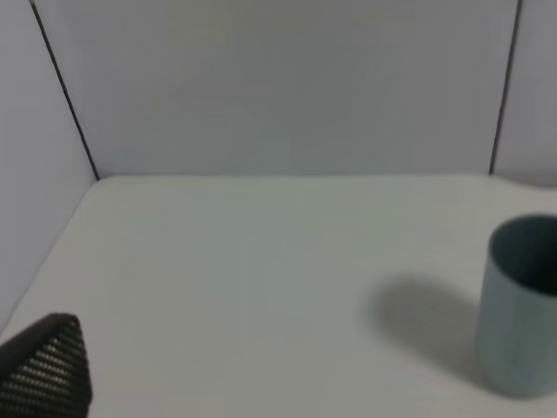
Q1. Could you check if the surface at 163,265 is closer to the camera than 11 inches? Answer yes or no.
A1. no

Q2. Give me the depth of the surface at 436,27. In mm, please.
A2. I'd estimate 460 millimetres.

